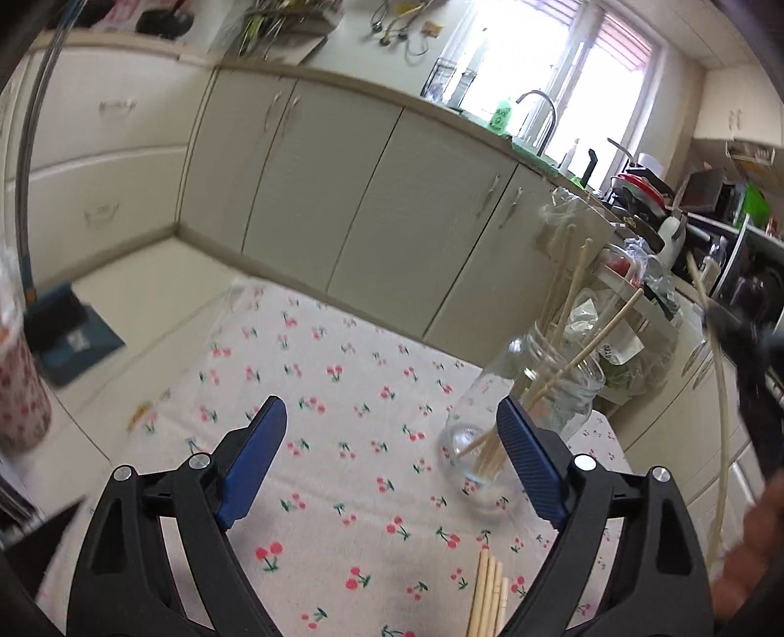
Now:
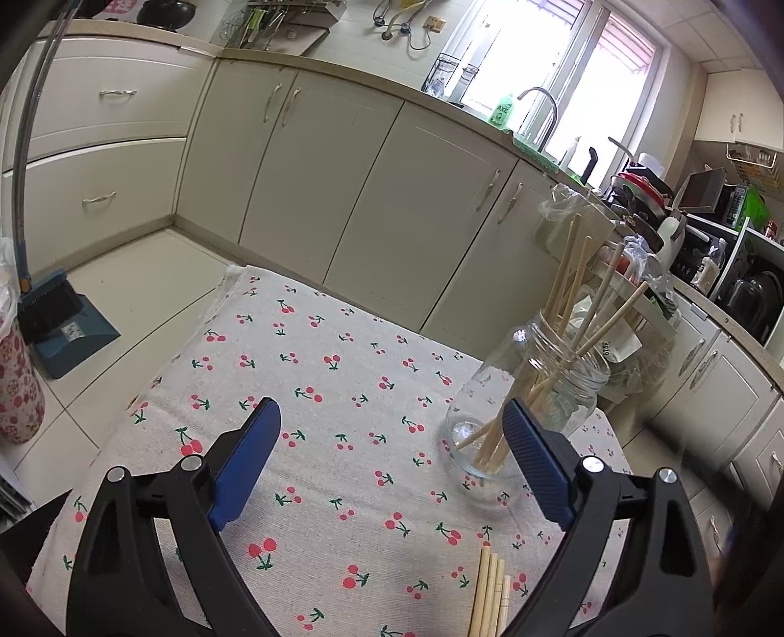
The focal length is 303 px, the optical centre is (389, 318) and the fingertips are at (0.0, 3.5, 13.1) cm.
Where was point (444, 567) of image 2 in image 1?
[444, 570]
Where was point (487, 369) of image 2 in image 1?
[486, 376]
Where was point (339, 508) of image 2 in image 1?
[342, 513]
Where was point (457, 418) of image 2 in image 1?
[457, 426]
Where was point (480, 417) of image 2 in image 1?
[480, 425]
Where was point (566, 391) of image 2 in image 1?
[562, 399]
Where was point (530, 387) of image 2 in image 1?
[525, 393]
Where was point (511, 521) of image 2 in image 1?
[510, 525]
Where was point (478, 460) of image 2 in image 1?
[478, 466]
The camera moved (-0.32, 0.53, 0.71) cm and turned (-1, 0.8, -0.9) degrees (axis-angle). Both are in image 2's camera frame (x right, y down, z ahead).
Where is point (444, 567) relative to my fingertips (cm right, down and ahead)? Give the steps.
Match in image 1: (444, 570)
Lens distortion: too large to triangulate
Depth ≈ 12.8 cm
Right of the camera ≈ 3.1 cm
Down from the camera ≈ 14.3 cm
From the fingertips = (right, down, depth) − fingertips = (3.1, 14.3, 12.8) − (0.0, 3.5, 13.1) = (3.1, 10.8, -0.3) cm
If I closed now, would that point be between the fingertips? no
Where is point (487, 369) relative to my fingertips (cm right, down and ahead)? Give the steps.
Match in image 1: (486, 376)
Lens distortion: small
Corrected for the turn = (486, 376) rotated by (1, -0.8, 0.9) degrees = (480, 372)
Parallax in x = 480 − 487 = -7 px, too small to triangulate
Depth ≈ 20.0 cm
Right of the camera ≈ 6.8 cm
Down from the camera ≈ 3.5 cm
From the fingertips = (right, down, depth) − fingertips = (6.8, 3.5, 20.0) − (0.0, 3.5, 13.1) = (6.8, 0.0, 6.9) cm
If I closed now, would that point be between the fingertips? no
